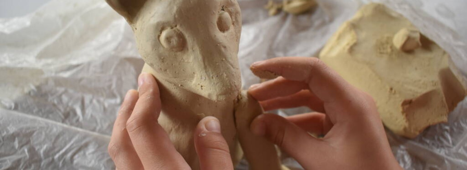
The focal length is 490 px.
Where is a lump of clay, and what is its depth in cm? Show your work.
Pixel: (407, 39)
Opposite edges: (392, 41), (419, 38)
Apparent size = sqrt((419 - 392)^2 + (41 - 38)^2) = 27 px
True size: about 2.2 cm
Depth = focal length * true size / apparent size = 490 * 2.2 / 27 = 39.9 cm
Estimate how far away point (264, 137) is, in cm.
32.2
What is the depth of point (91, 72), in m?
0.418
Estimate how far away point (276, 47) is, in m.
0.481
